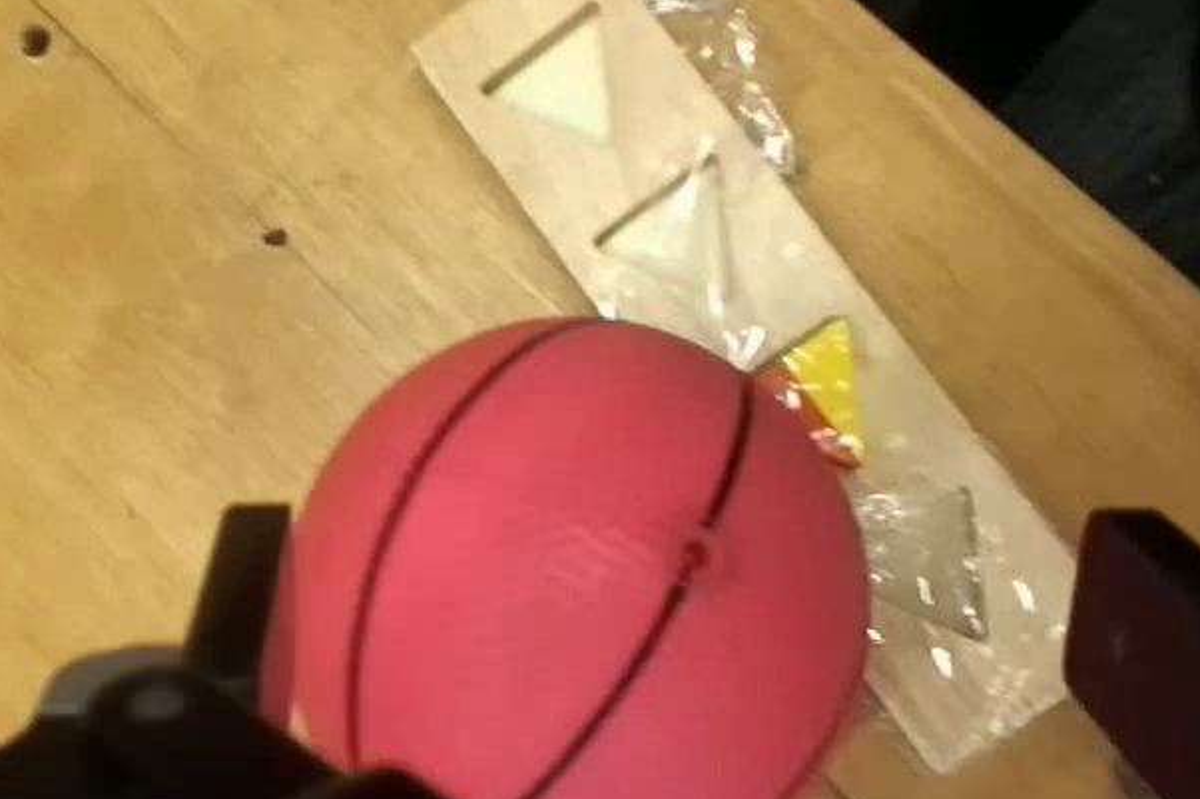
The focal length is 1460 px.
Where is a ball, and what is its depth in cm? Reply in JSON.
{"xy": [585, 584], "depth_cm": 24.7}
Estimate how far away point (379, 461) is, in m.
0.273
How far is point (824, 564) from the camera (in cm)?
26.5
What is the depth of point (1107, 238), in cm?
34.6
